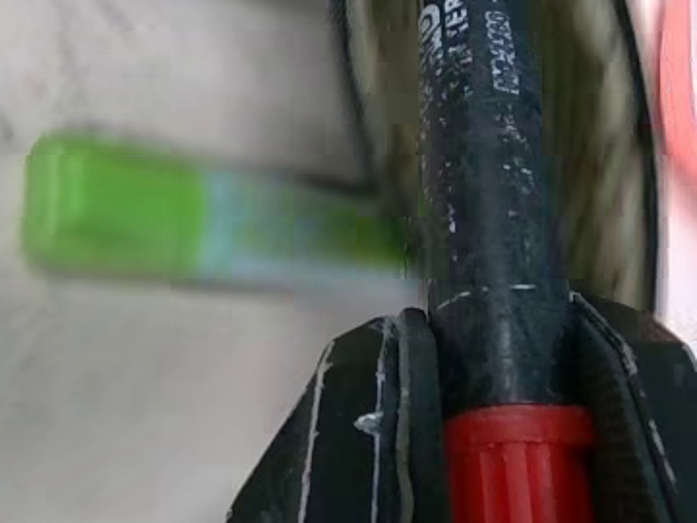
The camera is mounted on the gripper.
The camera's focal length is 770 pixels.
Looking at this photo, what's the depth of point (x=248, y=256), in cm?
About 18.3 cm.

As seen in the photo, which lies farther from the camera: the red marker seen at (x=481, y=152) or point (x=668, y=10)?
It's point (x=668, y=10).

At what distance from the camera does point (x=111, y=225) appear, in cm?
It's 16.6 cm away.

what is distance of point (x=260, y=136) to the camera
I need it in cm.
Point (x=260, y=136) sits about 20.3 cm away.

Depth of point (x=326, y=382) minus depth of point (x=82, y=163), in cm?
Around -8.7 cm, I think.

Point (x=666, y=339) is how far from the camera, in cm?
Approximately 8.0 cm.

